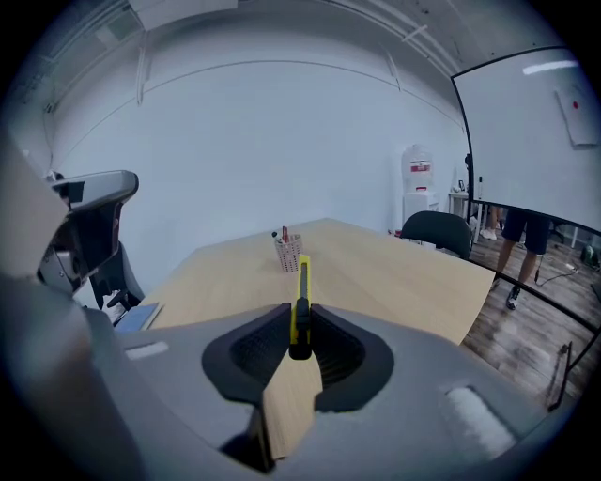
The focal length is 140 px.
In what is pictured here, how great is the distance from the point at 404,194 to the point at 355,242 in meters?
1.14

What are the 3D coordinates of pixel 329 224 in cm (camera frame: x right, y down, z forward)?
(16.5, -7.5, 85.1)

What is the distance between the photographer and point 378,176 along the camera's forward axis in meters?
1.09

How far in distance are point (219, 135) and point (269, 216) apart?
63.4 cm

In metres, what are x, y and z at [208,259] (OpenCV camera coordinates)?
(-0.446, 0.107, 0.599)

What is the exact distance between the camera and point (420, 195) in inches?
40.80

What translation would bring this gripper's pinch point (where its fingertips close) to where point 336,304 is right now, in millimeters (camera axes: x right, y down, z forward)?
(74, 78, 149)

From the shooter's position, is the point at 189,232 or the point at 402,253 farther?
the point at 189,232

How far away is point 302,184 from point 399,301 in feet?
2.92

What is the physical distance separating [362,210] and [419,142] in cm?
114.4

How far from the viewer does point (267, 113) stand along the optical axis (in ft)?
2.46

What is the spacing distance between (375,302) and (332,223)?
0.68m

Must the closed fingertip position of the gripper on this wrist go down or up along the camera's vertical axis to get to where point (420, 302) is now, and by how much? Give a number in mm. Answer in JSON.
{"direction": "down", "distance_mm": 69}

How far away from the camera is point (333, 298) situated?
10.81 inches

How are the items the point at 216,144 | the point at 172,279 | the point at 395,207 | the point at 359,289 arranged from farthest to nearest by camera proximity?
the point at 395,207
the point at 216,144
the point at 172,279
the point at 359,289

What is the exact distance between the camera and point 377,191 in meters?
1.13

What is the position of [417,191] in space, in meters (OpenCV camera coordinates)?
(1.087, -0.434, 1.088)

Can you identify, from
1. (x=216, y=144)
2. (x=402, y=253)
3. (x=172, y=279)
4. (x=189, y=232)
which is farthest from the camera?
(x=189, y=232)

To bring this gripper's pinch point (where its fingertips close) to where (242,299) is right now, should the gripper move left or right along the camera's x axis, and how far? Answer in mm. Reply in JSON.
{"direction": "left", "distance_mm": 135}

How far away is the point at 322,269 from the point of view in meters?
0.39

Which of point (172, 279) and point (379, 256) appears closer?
point (379, 256)

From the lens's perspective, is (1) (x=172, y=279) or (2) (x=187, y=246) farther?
(2) (x=187, y=246)

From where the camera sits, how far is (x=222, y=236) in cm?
88.6

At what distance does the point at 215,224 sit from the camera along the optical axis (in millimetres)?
856

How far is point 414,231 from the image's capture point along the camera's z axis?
2.276 ft

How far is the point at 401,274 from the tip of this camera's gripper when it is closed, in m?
0.31

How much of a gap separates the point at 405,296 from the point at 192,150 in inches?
47.69
